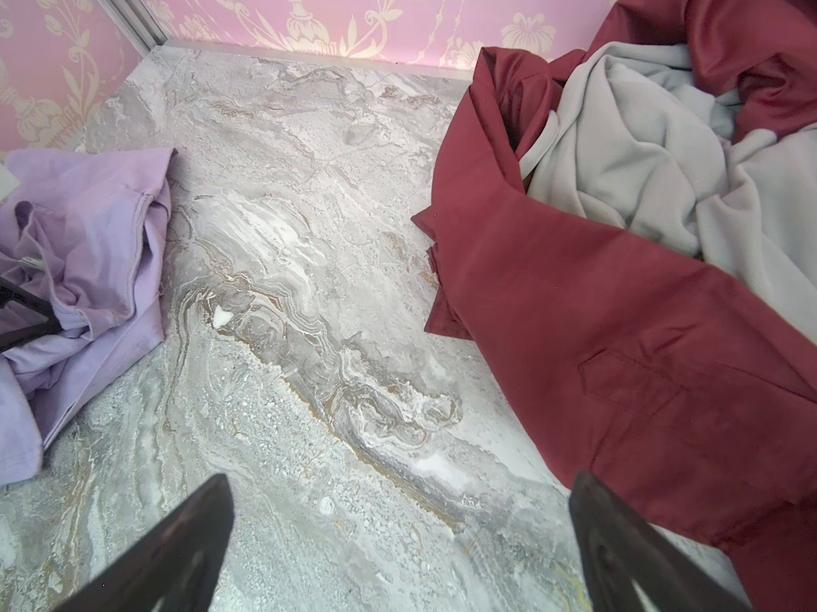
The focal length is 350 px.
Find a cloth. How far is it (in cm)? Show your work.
Pixel: (663, 386)
Edges: (548, 465), (736, 279)
Span in the image = sqrt((736 - 548)^2 + (465 - 279)^2) = 264 px
Physical span ≈ 13.0 cm
Depth = focal length * physical span / span in the image = 350 * 13.0 / 264 = 17.2 cm
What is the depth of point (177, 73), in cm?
49.4
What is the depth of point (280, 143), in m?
0.391
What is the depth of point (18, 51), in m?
0.461
